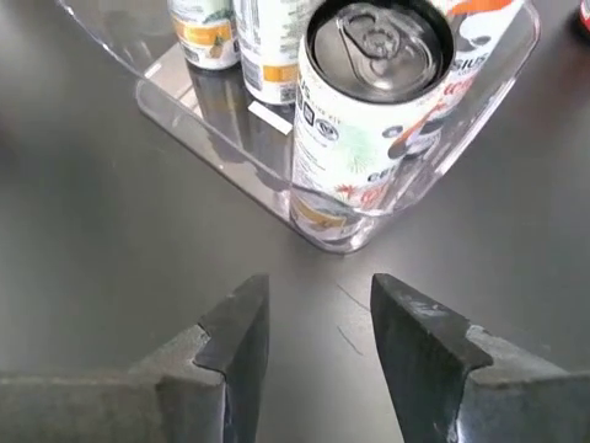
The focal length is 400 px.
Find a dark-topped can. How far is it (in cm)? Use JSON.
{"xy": [377, 51], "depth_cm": 14.4}
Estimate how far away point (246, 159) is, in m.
0.31
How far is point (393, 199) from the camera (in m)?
0.30
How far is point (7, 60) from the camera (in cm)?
34.9
